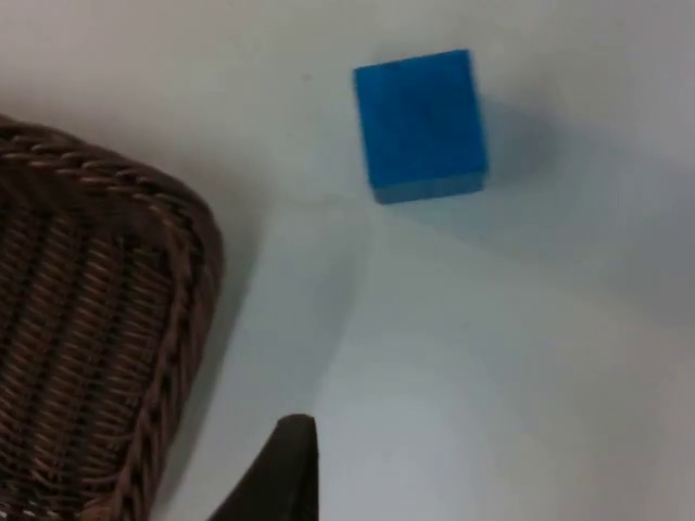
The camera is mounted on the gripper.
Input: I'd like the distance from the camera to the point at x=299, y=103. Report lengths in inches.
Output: 12.8 inches
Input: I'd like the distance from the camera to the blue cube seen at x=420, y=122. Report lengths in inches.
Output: 10.5 inches
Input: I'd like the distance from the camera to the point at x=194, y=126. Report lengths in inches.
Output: 13.0 inches
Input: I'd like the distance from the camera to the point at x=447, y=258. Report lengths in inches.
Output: 12.3 inches
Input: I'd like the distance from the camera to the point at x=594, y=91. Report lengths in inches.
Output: 12.2 inches
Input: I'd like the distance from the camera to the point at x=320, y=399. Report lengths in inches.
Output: 12.4 inches
